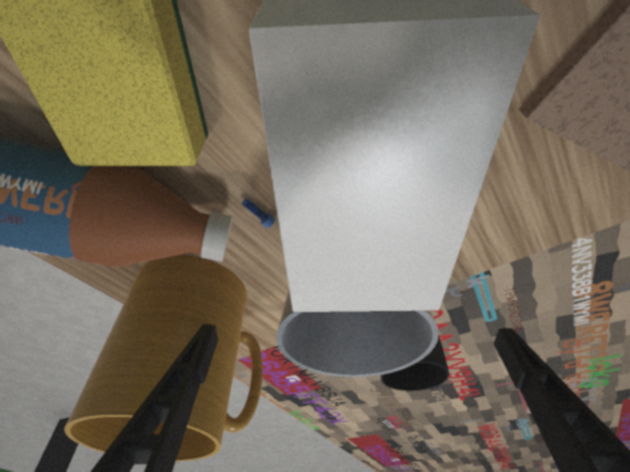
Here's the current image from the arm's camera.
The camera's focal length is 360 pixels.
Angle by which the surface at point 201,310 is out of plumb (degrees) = 1
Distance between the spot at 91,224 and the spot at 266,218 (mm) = 105
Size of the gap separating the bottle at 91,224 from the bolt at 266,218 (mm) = 12
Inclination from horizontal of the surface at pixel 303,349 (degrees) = 81
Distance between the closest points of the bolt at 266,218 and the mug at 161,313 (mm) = 65
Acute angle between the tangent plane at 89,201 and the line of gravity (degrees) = 35
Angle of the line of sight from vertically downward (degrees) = 45
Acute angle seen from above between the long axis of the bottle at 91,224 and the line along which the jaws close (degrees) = 17
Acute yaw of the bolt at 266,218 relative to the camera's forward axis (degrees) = 40
